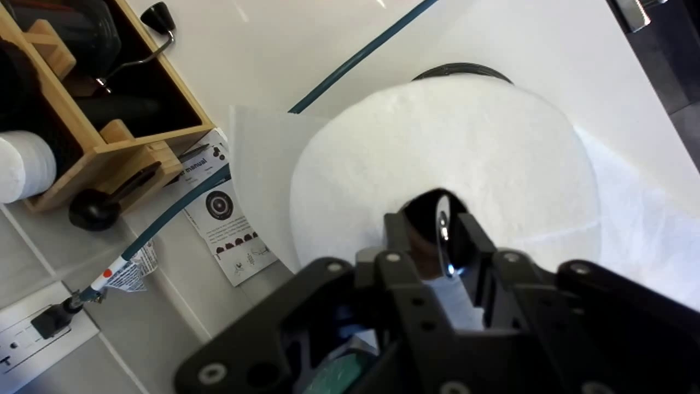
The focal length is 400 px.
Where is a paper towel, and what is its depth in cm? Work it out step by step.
Pixel: (462, 134)
Endpoints: (295, 167), (593, 174)
Size in the image = sqrt((593 - 295)**2 + (174 - 167)**2) = 298 px
Physical size ~ 13.5 cm
Distance from the camera = focal length * physical size / size in the image = 400 * 13.5 / 298 = 18.1 cm
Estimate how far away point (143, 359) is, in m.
0.462
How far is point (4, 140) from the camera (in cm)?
36.0
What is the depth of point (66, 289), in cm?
43.5
